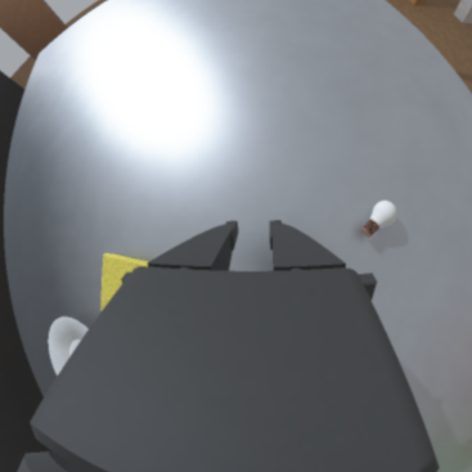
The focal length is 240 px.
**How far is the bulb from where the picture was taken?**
18.4 cm.

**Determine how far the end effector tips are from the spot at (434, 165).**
20.8 cm.

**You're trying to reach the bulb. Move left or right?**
Right.

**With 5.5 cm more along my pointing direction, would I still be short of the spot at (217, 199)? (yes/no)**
Yes.

